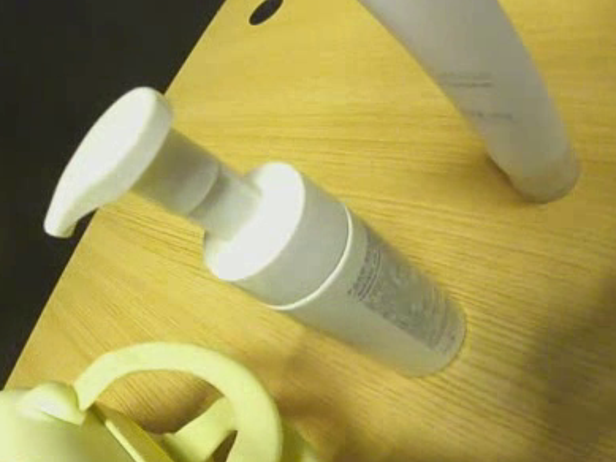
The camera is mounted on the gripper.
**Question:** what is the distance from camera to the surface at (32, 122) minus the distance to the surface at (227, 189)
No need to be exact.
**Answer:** by 342 millimeters

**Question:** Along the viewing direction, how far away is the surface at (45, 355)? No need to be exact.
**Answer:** The depth is 533 millimeters.

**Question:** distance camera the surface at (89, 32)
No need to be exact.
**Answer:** The surface at (89, 32) sits about 509 millimeters away.

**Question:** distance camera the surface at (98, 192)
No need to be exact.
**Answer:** 130 millimeters.

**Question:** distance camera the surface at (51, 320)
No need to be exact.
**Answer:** The depth is 564 millimeters.

